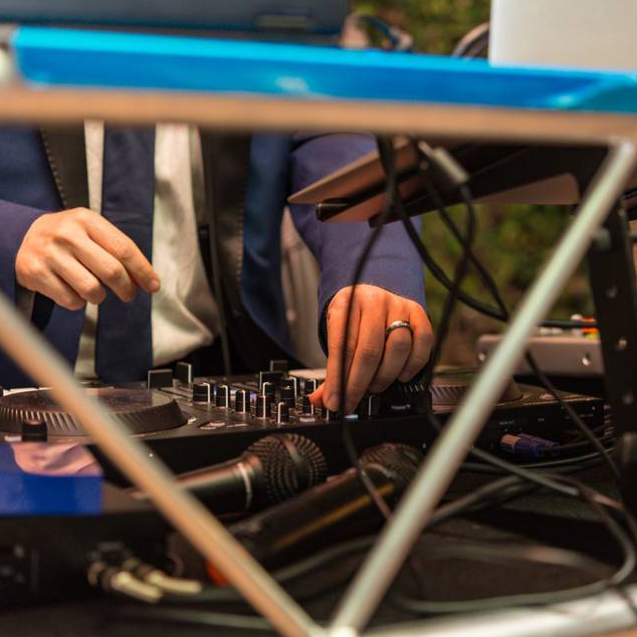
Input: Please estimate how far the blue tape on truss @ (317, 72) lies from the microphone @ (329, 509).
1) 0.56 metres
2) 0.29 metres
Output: 2
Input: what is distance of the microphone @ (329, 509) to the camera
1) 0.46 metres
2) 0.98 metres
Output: 2
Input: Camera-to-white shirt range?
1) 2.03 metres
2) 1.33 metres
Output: 1
